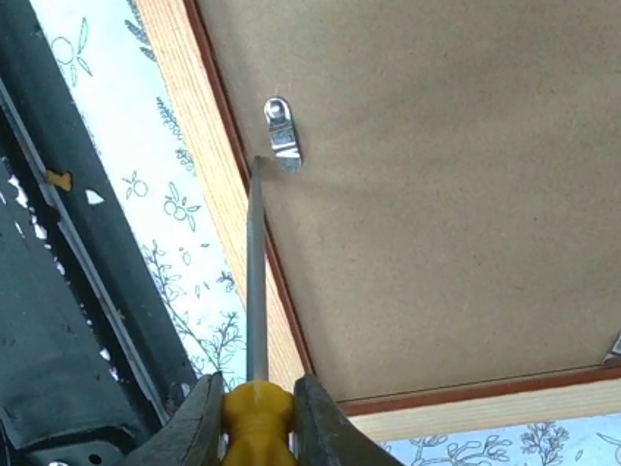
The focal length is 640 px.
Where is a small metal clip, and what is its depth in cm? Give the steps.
Position in the image: (281, 131)
Endpoints: (274, 97), (290, 171)
Size in the image = sqrt((290 - 274)^2 + (171 - 97)^2) = 76 px
True size: about 2.4 cm
Distance = focal length * true size / size in the image = 640 * 2.4 / 76 = 20.2 cm
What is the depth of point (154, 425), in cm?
28.8
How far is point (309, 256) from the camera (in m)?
0.221
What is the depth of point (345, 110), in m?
0.196
